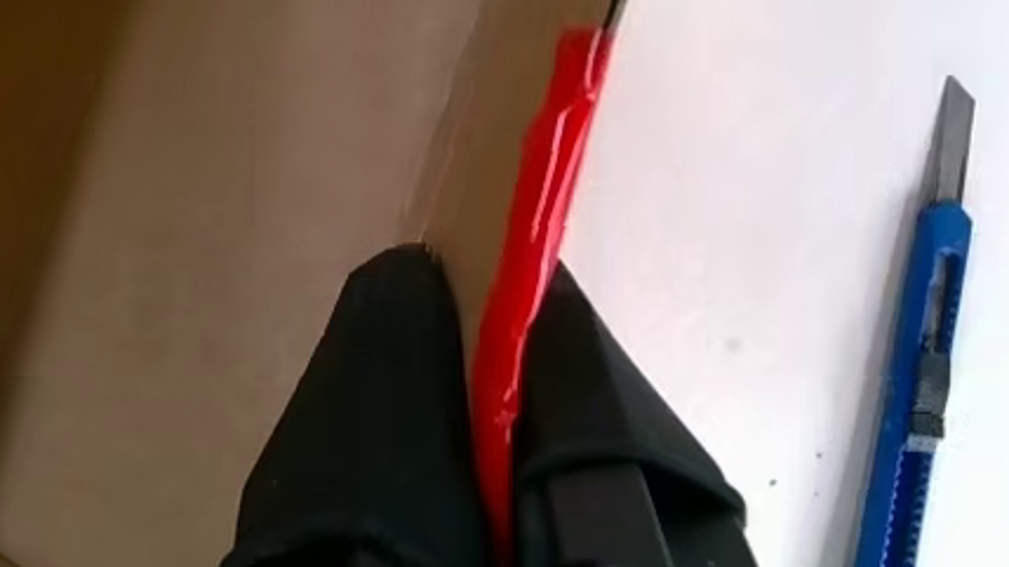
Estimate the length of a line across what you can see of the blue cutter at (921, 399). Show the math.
Actual size: about 1.6 cm
Endpoints: (883, 392), (945, 404)
Size in the image = sqrt((945 - 883)^2 + (404 - 392)^2) = 63 px
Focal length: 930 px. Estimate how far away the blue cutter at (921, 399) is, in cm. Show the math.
Depth = focal length * actual size / size in the image = 930 * 1.6 / 63 = 23.6 cm
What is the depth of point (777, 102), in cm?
22.7
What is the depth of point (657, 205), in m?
0.22
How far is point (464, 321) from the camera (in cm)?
7.3
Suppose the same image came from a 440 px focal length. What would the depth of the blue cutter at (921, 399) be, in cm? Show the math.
Depth = focal length * actual size / size in the image = 440 * 1.6 / 63 = 11.2 cm
